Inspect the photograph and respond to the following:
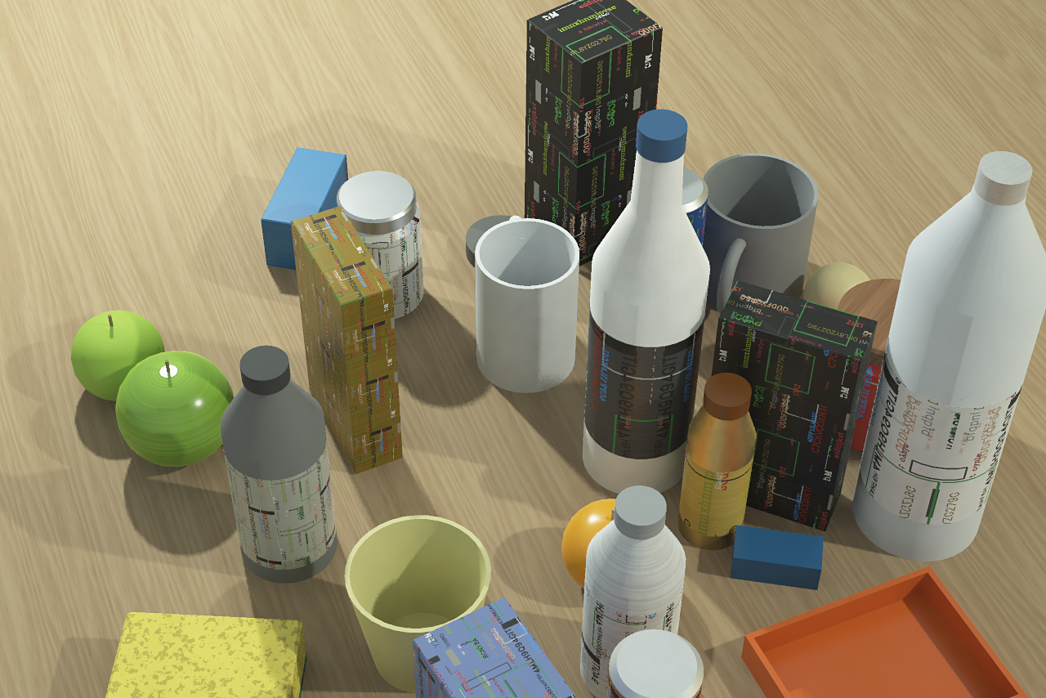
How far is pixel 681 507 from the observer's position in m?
1.21

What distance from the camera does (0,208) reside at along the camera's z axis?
1.46 meters

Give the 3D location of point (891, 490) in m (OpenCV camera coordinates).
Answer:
(0.244, 0.094, 1.177)

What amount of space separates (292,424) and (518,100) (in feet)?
1.80

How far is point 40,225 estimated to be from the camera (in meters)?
1.44

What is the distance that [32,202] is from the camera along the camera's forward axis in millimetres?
1463

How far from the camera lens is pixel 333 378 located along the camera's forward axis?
122.8 centimetres

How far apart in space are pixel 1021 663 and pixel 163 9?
0.98 metres

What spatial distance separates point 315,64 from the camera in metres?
1.60

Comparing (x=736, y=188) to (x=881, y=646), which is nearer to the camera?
(x=881, y=646)

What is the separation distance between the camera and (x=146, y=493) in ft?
4.09

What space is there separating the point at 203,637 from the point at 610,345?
318 mm

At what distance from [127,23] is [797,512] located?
0.81 metres

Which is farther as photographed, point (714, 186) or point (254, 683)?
point (714, 186)

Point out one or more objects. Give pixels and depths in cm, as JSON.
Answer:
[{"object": "block", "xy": [777, 557], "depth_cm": 118.4}]

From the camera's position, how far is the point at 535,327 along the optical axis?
4.165ft

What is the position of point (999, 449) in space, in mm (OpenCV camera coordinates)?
(309, 65, 1152)
